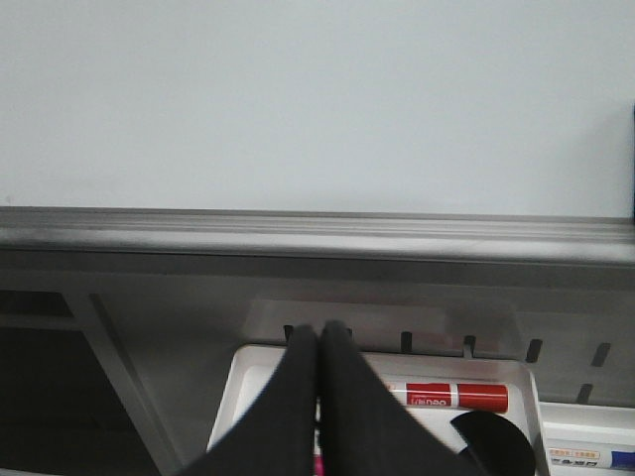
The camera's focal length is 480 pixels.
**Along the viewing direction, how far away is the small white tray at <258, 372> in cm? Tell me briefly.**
Roughly 36.1 cm from the viewpoint.

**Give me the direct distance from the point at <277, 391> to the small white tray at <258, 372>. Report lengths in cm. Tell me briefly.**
Roughly 29.2 cm in a straight line.

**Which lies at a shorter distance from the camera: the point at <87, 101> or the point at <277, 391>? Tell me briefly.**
The point at <277, 391>, it seems.

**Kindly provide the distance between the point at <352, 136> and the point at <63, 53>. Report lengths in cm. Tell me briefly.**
Close to 15.8 cm.

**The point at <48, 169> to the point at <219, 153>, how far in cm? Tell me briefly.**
9.5 cm or so.

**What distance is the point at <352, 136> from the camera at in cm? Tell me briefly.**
I'd say 23.9 cm.

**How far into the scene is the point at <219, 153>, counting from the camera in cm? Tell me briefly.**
The depth is 24.9 cm.

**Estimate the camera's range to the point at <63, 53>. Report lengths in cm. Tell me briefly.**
Estimated at 25.6 cm.

